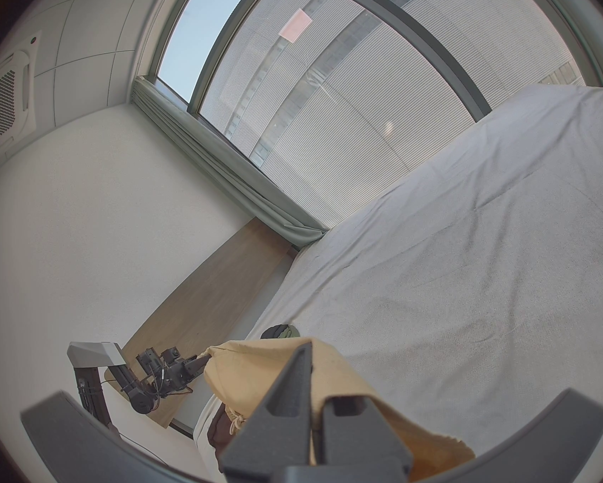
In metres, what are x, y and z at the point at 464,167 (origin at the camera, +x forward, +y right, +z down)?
(0.470, 0.557, -0.262)

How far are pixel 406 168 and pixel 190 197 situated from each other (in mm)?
1553

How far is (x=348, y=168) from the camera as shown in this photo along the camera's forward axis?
119.9cm

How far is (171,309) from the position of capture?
2.777 ft

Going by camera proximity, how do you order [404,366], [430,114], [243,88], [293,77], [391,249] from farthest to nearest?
[243,88]
[293,77]
[430,114]
[391,249]
[404,366]

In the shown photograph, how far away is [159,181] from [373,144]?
5.128 feet

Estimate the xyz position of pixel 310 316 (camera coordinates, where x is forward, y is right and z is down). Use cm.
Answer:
(61.3, 3.1, 25.9)

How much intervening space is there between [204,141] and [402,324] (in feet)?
5.395

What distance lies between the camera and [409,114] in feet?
2.784

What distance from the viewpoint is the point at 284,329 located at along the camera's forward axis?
62.5cm

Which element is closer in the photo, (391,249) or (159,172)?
(391,249)

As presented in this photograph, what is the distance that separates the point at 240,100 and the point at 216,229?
3.331 ft

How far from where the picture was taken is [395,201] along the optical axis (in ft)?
2.533

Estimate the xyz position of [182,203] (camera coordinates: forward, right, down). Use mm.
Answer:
(1232, -892, -287)

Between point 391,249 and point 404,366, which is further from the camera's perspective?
point 391,249

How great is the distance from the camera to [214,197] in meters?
1.433

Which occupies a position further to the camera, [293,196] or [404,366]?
[293,196]

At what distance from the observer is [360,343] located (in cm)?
35.0

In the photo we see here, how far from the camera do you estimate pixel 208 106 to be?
130.7cm

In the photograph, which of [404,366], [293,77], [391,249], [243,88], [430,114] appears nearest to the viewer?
[404,366]

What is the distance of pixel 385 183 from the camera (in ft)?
3.732

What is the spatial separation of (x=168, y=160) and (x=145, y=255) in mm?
868

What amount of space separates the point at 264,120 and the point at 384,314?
1.449 m
